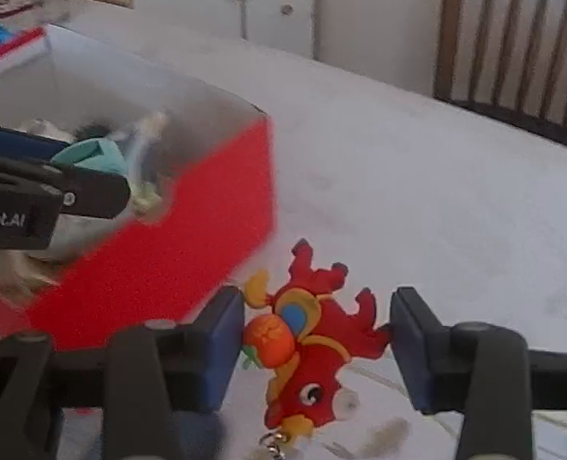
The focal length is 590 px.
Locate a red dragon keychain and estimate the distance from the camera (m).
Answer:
(310, 348), 0.139 m

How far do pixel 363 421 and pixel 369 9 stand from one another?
112.2 centimetres

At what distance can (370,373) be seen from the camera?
37.3 cm

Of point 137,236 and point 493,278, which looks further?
point 493,278

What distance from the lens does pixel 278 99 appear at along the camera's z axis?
1.971 feet

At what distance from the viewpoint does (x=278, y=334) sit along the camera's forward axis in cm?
13.6

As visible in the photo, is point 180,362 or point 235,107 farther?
point 235,107

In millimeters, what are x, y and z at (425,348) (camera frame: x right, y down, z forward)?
(25, 22, 105)

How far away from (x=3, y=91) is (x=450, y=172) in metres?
0.417

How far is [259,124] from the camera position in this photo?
0.383m

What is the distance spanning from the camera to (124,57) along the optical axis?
46.1cm

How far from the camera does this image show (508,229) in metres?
0.463

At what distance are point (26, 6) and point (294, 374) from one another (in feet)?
2.761

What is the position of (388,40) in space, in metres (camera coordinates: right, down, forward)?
(0.239, -0.433, 1.303)

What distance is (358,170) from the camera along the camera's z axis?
0.519 metres

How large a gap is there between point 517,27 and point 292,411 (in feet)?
3.685

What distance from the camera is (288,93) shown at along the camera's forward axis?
61.1 cm

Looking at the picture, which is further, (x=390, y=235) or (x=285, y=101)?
(x=285, y=101)

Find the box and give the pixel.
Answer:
(174, 248)
